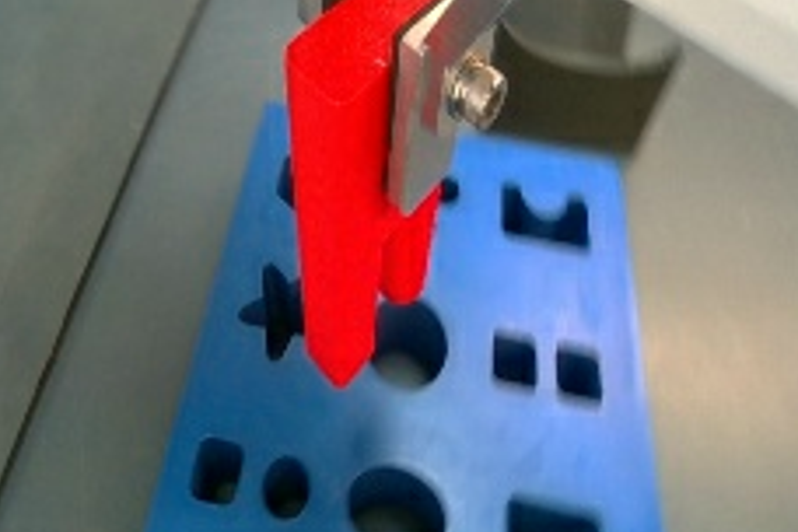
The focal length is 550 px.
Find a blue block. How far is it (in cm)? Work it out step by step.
Position in the image: (491, 519)
Edges: (195, 362), (650, 442)
Apparent span = √((650 − 195)² + (442 − 362)²) = 462 px
Actual span ≈ 22.6 cm
Depth = focal length × actual span ÷ apparent span = 550 × 22.6 ÷ 462 = 26.9 cm
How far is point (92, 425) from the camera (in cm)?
31.6
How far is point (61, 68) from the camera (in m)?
0.367
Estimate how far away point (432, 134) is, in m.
0.124
